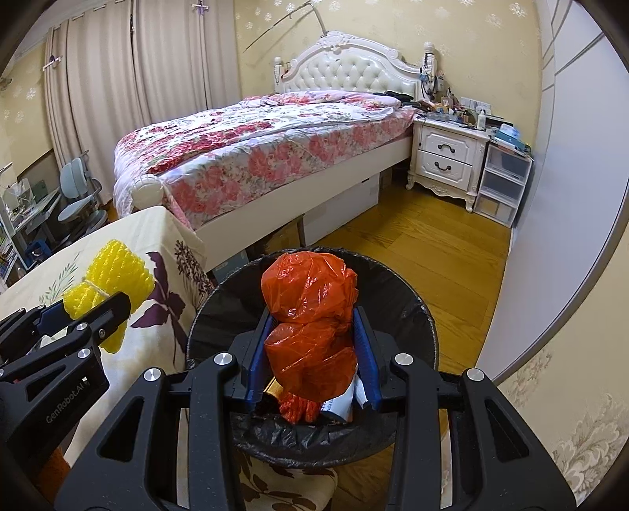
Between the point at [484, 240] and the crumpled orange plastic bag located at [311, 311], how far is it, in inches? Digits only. 59.5
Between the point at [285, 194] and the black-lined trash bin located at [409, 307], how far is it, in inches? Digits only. 29.4
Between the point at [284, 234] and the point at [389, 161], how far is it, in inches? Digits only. 34.1
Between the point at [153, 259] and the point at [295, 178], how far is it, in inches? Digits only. 29.1
